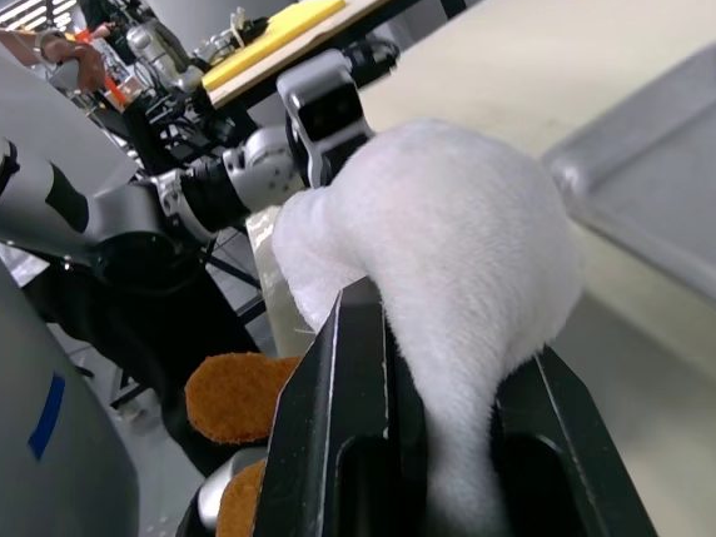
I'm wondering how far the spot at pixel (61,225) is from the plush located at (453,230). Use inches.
Roughly 14.8 in.

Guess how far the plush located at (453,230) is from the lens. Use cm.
The depth is 6.3 cm.

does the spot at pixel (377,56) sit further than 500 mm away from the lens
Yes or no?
no

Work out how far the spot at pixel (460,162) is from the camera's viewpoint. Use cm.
It's about 6.9 cm away.

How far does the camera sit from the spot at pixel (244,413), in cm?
It's roughly 10.3 cm from the lens.

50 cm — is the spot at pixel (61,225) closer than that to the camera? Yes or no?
yes

